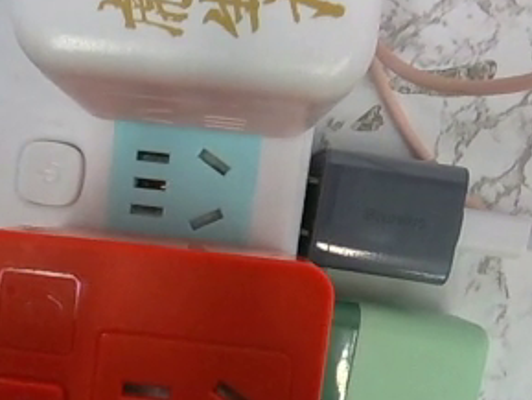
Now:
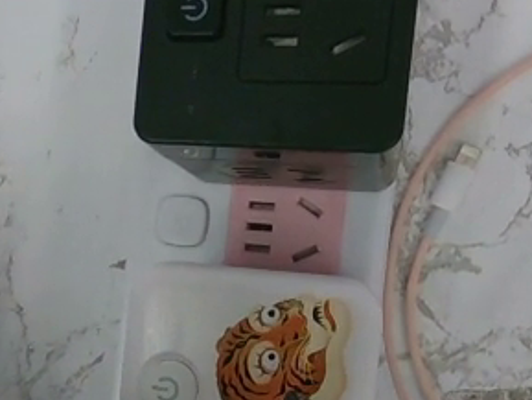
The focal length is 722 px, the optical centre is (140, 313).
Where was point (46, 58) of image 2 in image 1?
out of view
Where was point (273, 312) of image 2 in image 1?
out of view
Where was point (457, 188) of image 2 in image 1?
out of view
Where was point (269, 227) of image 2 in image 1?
moved
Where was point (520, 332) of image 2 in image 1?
out of view
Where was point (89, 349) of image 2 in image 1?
out of view
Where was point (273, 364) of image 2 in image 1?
out of view
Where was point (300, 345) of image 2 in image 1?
out of view
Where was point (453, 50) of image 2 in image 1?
out of view
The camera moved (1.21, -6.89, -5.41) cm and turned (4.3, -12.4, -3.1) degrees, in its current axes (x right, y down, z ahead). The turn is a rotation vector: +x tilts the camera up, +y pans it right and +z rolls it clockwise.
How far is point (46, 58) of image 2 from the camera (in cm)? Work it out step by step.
Match in image 1: out of view, so can't triangulate
Estimated depth ≈ 27.0 cm
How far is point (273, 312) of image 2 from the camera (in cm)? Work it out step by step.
Match in image 1: out of view, so can't triangulate
Estimated depth ≈ 15.6 cm
